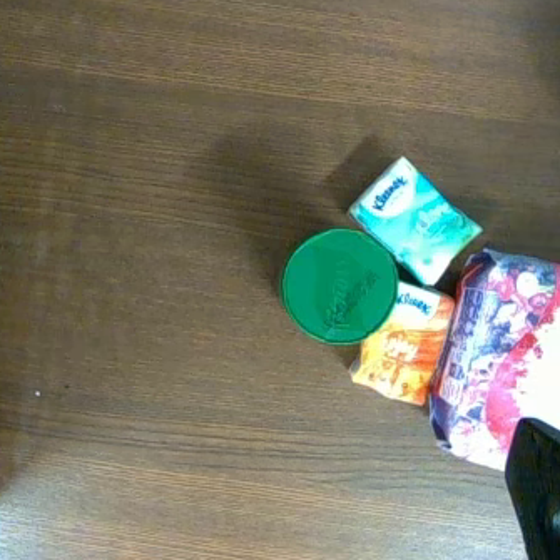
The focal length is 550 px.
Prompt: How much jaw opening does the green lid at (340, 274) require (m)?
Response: 0.06 m

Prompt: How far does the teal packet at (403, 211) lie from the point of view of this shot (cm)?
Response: 36 cm

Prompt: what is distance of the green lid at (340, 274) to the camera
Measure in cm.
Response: 31 cm

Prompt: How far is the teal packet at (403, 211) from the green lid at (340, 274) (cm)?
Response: 8 cm

